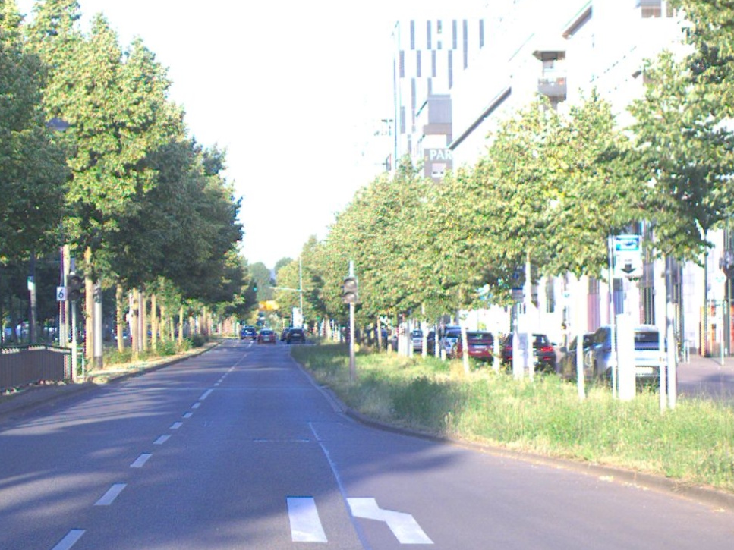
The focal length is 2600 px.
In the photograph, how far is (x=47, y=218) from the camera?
5717cm

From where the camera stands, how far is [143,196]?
247ft

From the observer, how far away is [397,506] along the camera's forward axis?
2368 centimetres

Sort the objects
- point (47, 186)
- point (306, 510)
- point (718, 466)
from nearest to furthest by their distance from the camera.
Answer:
1. point (306, 510)
2. point (718, 466)
3. point (47, 186)

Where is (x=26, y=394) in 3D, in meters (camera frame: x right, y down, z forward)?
(-6.77, 2.37, 51.44)

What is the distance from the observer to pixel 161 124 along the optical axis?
245ft

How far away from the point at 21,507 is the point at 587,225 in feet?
87.8

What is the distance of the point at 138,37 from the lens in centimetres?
7536

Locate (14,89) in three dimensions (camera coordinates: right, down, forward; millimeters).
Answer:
(-5059, -2660, 37241)

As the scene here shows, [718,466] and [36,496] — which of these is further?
[718,466]

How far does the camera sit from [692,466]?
2634 centimetres

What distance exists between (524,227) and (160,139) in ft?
66.2

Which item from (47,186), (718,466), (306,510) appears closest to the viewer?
(306,510)

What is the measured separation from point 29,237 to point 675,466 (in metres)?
32.1

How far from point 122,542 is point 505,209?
38369mm

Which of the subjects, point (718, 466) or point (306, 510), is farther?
point (718, 466)

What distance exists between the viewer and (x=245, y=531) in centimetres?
2066

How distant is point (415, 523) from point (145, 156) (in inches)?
2117

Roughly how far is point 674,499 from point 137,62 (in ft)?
170

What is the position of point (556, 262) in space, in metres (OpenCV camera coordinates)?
(4.23, -0.29, 58.38)

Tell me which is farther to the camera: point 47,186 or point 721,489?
point 47,186

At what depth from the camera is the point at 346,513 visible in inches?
892

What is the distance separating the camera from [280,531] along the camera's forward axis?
20702mm
